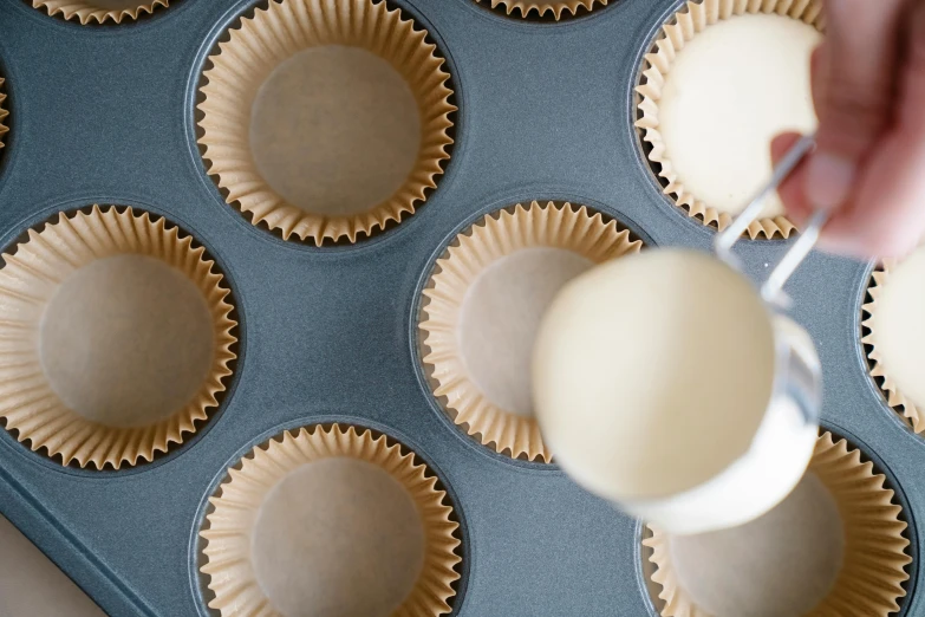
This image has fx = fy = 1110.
[INFO] the paper cupcake liner at (x=862, y=543) depth (from camera): 30.3 centimeters
[INFO] nearer the camera, the white batter in scoop at (x=668, y=391) or the pleated paper liner at (x=455, y=310): the white batter in scoop
[INFO] the white batter in scoop at (x=668, y=391) est. width: 4.8 centimeters
